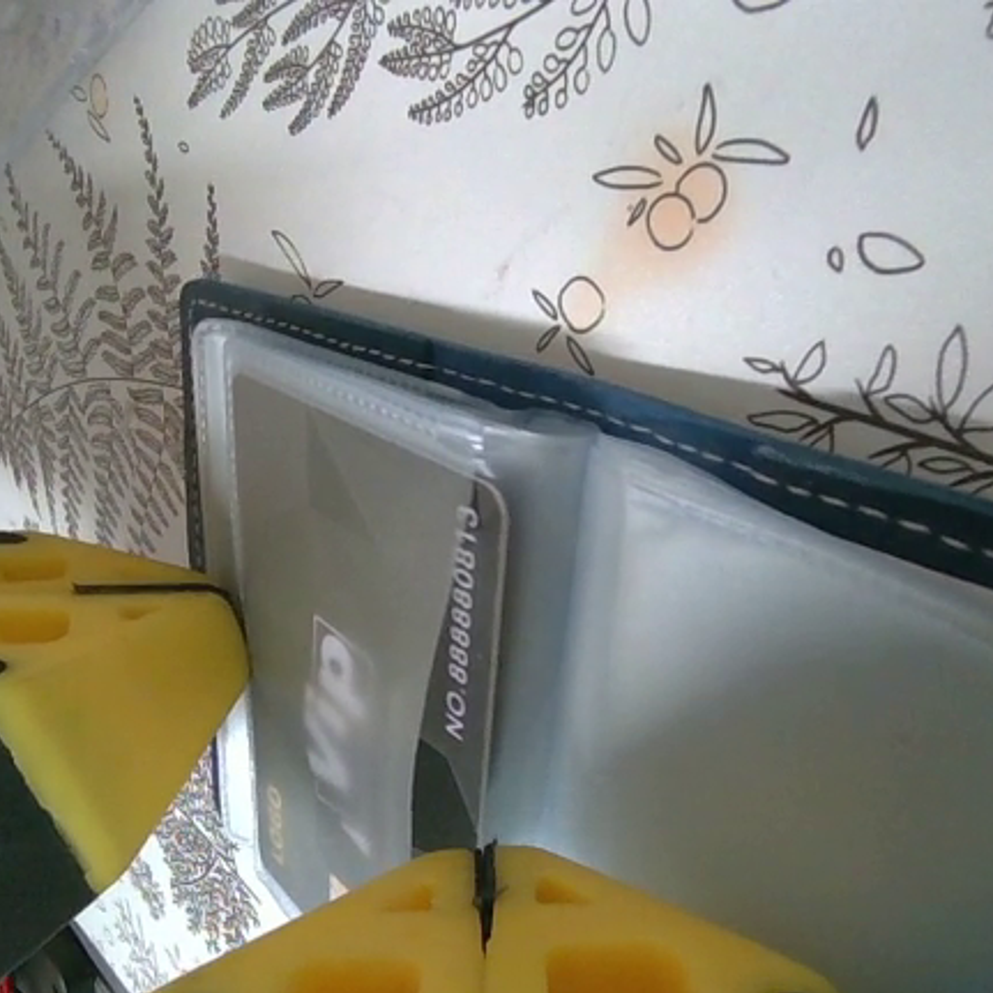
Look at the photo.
[request] Hooking the holder seen at (881,498) and towing it leftward across the picture would take it which way, away from the centre or toward the centre?
[reply] toward the centre
[request] Which direction, right or left, would you tug the grey card seen at (339,623) to get it nearer the middle of the image?
[reply] right
[request] If the robot grabbed at the view's centre and missed the grey card seen at (339,623), on which side of the grey card seen at (339,623) did that attempt land, left or right?
[reply] right
[request] To tow the holder seen at (881,498) closer to the centre of the photo, which side of it should the rope be tied to, left or right?
[reply] left
